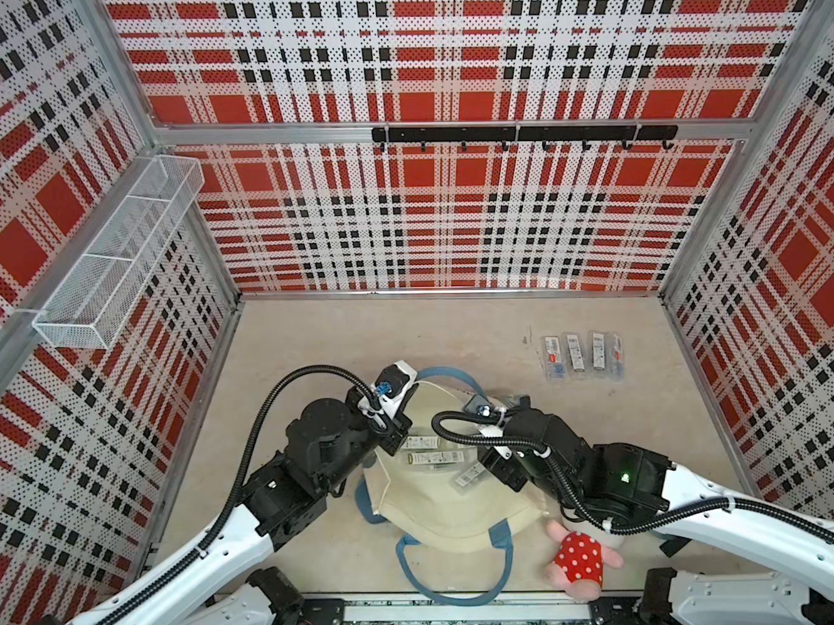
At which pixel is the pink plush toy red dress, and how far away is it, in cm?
(580, 564), 75.2 cm
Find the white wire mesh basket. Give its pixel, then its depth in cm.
(89, 309), 69.4 cm
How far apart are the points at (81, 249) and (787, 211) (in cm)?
122.2
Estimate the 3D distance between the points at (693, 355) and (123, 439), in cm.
127.1
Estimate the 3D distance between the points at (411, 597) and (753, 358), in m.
0.826
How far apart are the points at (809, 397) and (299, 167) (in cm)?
108.1
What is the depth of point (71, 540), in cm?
72.3
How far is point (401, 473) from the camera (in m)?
0.874
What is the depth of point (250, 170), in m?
0.991
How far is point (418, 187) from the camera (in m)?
1.047
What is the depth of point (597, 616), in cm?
75.0
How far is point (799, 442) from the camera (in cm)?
84.0
